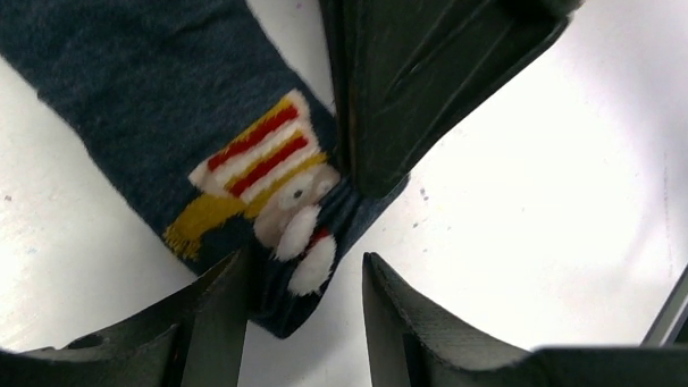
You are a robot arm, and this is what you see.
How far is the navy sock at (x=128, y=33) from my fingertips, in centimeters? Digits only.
9.5

